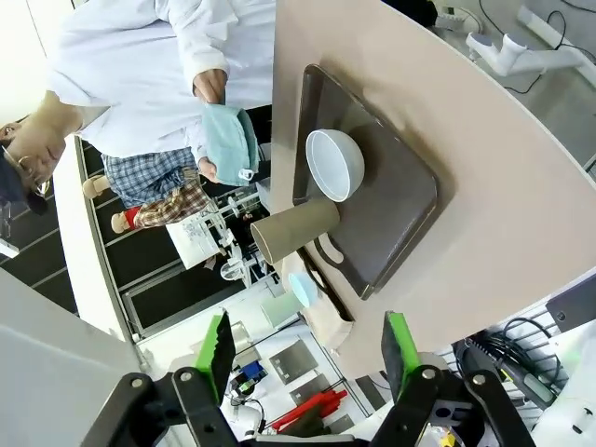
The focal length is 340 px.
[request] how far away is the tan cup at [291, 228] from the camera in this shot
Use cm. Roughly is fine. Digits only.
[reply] 61
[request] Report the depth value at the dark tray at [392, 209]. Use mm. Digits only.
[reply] 496
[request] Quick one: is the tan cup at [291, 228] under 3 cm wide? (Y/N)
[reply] N
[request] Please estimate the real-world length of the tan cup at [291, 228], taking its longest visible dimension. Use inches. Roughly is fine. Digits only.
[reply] 7
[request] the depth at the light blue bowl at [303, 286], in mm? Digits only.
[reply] 939
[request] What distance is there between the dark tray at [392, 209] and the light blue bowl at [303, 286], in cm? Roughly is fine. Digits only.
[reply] 50
